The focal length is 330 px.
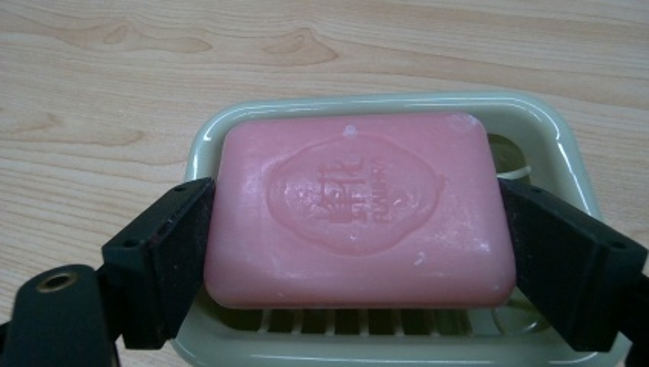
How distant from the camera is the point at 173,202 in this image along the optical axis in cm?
7.5

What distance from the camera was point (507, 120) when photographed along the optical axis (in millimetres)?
109

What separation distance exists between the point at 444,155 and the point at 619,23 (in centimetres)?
15.1

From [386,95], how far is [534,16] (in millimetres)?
112

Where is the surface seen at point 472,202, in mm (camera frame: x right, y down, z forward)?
(33, 4, 75)

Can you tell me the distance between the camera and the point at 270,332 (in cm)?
8.9

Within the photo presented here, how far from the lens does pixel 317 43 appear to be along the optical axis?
0.549 ft

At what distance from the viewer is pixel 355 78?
0.156m

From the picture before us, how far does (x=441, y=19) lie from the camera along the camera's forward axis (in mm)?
167

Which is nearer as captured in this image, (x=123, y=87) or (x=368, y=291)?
(x=368, y=291)

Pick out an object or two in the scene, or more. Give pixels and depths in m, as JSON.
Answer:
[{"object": "pale green soap dish", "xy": [383, 104], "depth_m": 0.109}]

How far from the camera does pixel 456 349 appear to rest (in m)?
0.082

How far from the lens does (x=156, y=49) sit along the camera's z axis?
175 millimetres

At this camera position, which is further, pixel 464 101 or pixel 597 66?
pixel 597 66

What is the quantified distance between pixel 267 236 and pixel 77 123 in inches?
5.31

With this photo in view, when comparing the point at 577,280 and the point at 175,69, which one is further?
the point at 175,69

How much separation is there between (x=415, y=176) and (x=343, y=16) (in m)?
0.124

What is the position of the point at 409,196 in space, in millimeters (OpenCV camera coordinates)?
(21, 3, 81)
